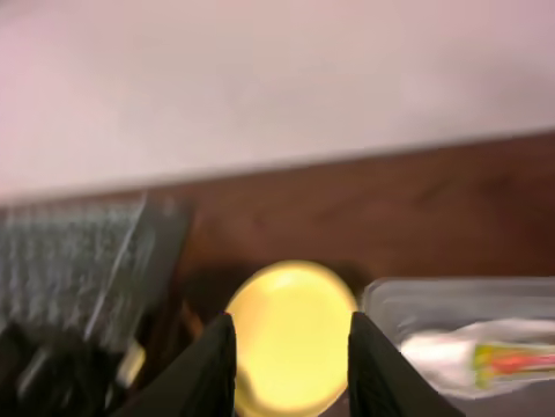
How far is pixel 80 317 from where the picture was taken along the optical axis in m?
0.610

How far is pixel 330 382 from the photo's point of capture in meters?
0.423

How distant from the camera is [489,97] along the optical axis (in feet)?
1.496

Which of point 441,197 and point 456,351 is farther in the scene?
point 441,197

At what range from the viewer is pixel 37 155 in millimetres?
745

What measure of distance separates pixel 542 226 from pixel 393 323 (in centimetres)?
20.9

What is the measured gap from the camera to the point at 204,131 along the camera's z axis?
23.66 inches

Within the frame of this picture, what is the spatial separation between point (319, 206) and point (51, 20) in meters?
0.429

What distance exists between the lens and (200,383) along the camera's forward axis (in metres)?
0.065

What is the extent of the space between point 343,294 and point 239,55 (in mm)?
324

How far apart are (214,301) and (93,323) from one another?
0.159 metres

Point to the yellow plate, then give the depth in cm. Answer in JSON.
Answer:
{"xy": [290, 337], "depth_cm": 47.2}

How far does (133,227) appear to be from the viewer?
550 mm

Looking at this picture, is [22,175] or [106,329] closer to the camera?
[106,329]

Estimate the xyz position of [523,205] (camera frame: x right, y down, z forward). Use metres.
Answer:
(0.299, -0.003, 0.445)

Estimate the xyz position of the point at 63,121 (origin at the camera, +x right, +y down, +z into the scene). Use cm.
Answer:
(-36.2, -14.8, 63.8)

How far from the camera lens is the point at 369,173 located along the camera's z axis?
56.1 cm

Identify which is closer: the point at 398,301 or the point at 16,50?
the point at 398,301
